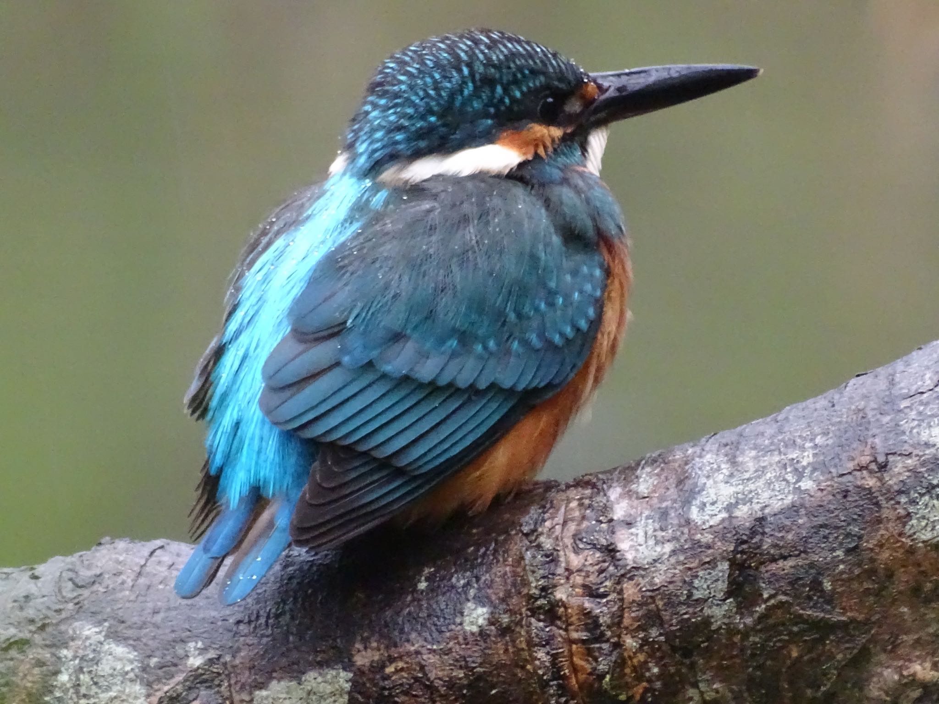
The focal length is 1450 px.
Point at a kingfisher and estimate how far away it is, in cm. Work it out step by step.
Position in the image: (420, 301)
Endpoints: (185, 597), (612, 71)
Span in pixels = sqrt((612 - 185)^2 + (597 - 71)^2) = 677 px
True span: about 12.8 cm
Depth = focal length * true span / span in pixels = 1450 * 12.8 / 677 = 27.4 cm
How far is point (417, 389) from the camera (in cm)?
26.3
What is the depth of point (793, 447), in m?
0.235
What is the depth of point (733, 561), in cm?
23.2
